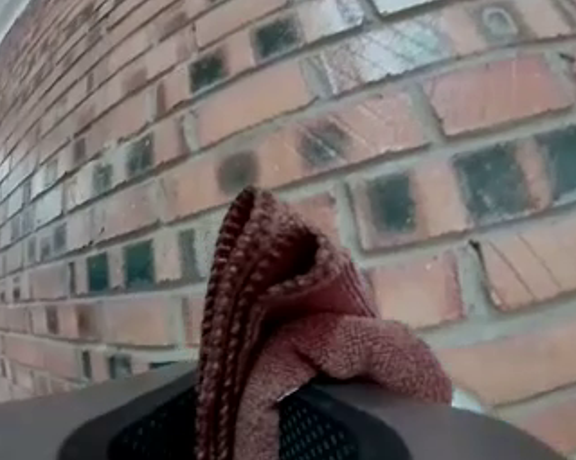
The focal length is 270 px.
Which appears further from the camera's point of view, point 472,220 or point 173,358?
point 173,358

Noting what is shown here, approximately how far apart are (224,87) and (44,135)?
0.41 metres

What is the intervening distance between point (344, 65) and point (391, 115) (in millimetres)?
59

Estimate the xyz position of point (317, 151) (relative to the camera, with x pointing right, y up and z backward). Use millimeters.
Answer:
(23, 60, -205)

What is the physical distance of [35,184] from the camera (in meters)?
0.36

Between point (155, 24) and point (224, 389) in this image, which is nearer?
point (224, 389)

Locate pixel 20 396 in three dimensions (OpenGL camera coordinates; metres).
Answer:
(-0.538, -0.353, -0.348)

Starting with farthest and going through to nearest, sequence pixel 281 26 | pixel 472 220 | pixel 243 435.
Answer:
1. pixel 281 26
2. pixel 472 220
3. pixel 243 435

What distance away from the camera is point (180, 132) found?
0.25 m

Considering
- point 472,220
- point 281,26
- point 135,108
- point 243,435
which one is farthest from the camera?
point 135,108

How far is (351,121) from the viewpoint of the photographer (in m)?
0.20

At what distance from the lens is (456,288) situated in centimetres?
16.8

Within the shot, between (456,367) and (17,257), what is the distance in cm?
66.4

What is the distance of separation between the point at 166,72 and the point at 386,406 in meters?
0.35

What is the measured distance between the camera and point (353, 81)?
0.656 feet

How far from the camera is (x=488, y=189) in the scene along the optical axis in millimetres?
166

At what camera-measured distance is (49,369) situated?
308 millimetres

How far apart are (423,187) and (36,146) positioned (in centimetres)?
61.1

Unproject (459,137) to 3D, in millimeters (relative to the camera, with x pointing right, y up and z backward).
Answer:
(121, 64, -173)

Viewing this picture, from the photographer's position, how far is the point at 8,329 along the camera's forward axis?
14.77 inches

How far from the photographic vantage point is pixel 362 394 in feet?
0.26

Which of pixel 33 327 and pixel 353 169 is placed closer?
pixel 353 169

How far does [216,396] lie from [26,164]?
61.6 cm
